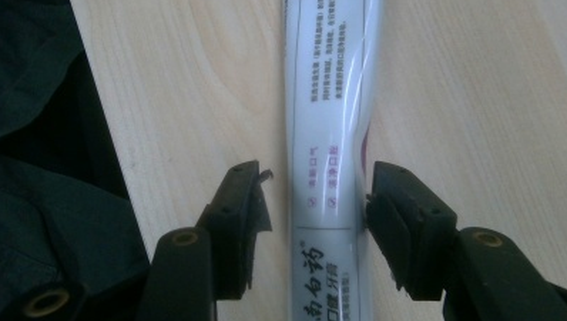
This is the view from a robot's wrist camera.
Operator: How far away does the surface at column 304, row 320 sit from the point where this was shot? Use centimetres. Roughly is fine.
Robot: 10 centimetres.
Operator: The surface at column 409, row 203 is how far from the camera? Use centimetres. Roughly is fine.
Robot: 7 centimetres.
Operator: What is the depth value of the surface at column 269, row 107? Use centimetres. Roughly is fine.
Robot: 13 centimetres.
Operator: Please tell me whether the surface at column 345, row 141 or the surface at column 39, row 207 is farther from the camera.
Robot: The surface at column 39, row 207.
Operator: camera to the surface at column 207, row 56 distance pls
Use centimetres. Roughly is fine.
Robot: 13 centimetres.
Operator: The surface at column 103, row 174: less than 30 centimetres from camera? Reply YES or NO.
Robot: YES.
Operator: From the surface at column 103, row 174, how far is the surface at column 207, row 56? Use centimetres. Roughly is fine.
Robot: 13 centimetres.
